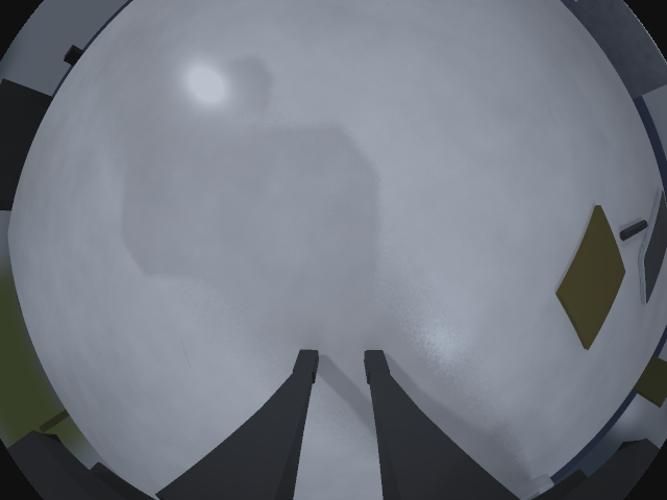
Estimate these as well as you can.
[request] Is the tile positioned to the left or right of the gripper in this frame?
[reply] right
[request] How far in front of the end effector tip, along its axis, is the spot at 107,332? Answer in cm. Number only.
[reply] 0.8
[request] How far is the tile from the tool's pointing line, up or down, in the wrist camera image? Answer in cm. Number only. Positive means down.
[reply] -3.3
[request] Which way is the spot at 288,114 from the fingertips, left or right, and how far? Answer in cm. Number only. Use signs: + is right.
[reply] -2.7
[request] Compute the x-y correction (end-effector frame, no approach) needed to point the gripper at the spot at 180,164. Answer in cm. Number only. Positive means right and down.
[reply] -9.1, -10.1
